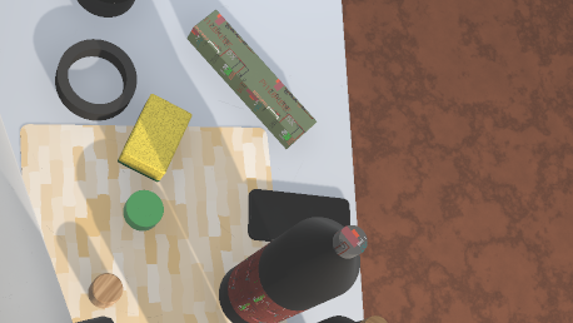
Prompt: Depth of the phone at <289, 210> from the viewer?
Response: It's 1.24 m away.

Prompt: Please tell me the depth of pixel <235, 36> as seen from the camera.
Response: Close to 1.26 m.

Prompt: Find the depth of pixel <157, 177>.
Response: The camera is 1.18 m from pixel <157, 177>.

